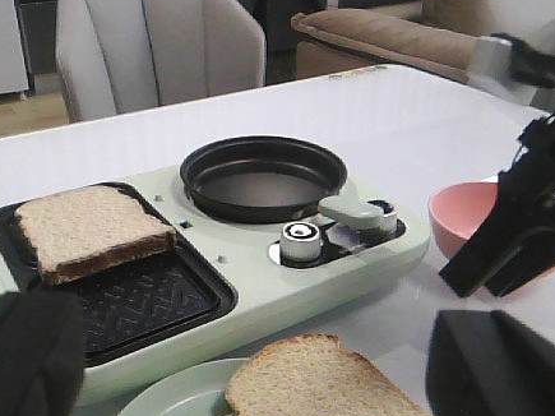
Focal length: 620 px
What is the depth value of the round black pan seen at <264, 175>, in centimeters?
65.8 cm
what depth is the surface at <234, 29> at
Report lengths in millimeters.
1427 mm
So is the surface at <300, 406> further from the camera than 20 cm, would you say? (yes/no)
Yes
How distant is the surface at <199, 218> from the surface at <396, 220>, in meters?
0.174 m
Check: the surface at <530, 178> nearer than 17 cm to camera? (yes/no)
No
